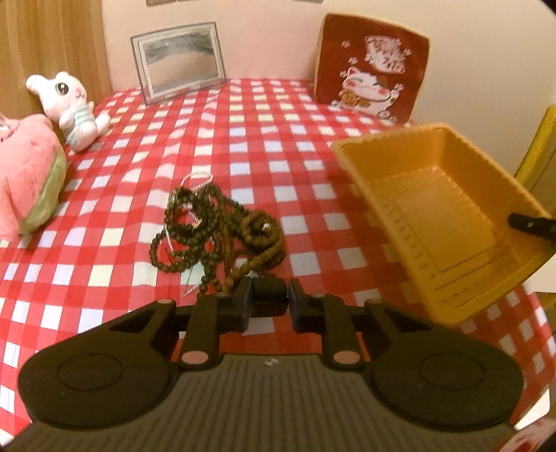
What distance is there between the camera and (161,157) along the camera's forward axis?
0.365 m

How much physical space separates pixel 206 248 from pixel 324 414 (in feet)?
0.761

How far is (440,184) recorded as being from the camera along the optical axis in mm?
328

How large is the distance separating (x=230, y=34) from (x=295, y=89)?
23.3 centimetres

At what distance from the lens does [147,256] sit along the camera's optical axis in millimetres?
249

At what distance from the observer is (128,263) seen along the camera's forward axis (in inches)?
9.49

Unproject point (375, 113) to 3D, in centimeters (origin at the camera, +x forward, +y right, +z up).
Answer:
(51.3, 23.4, 23.8)

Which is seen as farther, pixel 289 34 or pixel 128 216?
pixel 289 34

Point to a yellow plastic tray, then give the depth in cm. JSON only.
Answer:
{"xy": [434, 216], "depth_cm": 29.2}

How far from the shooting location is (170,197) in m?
0.279

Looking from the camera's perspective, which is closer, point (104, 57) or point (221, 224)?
point (221, 224)

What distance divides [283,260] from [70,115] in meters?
0.417

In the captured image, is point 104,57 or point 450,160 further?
point 104,57

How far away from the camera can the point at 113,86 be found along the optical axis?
585mm

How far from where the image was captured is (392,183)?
343 millimetres

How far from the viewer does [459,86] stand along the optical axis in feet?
2.200

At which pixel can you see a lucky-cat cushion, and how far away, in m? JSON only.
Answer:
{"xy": [371, 66], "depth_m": 0.449}

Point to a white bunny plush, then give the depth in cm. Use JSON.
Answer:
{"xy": [70, 104], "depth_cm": 31.0}

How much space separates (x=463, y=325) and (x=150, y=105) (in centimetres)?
68.0

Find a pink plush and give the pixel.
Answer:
(27, 181)

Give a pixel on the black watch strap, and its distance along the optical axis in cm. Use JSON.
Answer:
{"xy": [269, 292], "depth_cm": 12.3}

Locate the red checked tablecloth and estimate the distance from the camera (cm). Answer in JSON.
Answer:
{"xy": [278, 115], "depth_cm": 48.4}

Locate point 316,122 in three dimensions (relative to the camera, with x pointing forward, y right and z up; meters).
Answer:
(0.472, 0.087, 0.187)
